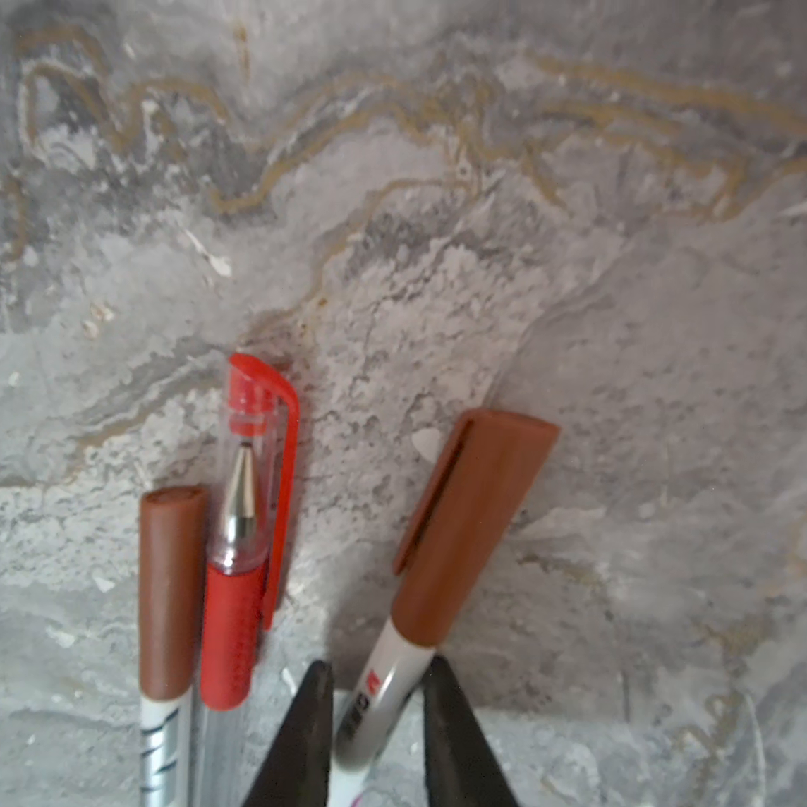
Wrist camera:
In the gripper's camera frame: up or down to point at the capped red pen located at x=245, y=558? Up.
How far is the marker located at x=368, y=721 from the end effector fingertips? Around 2 centimeters, I'd say.
need to line the fingers up with the capped red pen located at x=245, y=558, which way, left or right? Pretty sure it's left.
